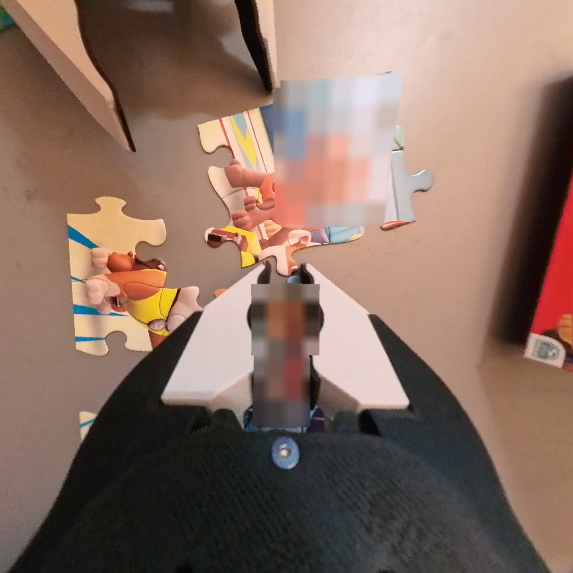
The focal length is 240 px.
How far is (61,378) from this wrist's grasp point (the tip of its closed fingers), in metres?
0.17

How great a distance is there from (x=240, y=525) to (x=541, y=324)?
0.18m

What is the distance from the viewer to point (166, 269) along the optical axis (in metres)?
0.16

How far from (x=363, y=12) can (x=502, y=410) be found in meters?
0.27

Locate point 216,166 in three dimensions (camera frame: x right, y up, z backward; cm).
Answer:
(-4.3, 7.4, -14.8)

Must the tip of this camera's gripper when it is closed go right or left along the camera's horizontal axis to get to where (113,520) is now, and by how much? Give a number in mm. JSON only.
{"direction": "left", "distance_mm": 30}

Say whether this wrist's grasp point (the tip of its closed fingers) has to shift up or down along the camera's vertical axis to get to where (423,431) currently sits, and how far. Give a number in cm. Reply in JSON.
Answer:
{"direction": "down", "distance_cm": 4.9}

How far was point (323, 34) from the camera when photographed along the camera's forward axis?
5.51 inches

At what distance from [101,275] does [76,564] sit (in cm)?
15.5

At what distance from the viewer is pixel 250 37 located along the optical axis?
119 millimetres

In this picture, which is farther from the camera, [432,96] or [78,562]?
[432,96]

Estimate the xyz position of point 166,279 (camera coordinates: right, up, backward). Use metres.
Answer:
(-0.078, 0.005, -0.156)

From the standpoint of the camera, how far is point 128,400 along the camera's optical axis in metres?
0.06

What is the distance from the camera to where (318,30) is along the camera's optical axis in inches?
5.50

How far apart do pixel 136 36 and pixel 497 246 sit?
254 millimetres

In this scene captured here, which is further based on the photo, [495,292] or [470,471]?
[495,292]

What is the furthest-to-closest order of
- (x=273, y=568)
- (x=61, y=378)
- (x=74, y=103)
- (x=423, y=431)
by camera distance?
(x=61, y=378), (x=74, y=103), (x=423, y=431), (x=273, y=568)

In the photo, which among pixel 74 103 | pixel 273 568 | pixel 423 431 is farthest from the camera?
pixel 74 103

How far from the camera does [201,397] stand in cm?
6.4

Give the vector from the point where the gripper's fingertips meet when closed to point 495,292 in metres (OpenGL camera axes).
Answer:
(0.141, -0.019, -0.009)

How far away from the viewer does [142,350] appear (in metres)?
0.16

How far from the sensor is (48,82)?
14.0 cm

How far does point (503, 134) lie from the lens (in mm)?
149

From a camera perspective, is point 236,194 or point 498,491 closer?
point 498,491

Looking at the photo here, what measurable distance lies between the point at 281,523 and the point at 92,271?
176 mm

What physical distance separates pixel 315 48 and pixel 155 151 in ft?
0.37

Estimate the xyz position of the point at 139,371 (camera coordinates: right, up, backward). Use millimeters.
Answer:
(-43, -25, -71)
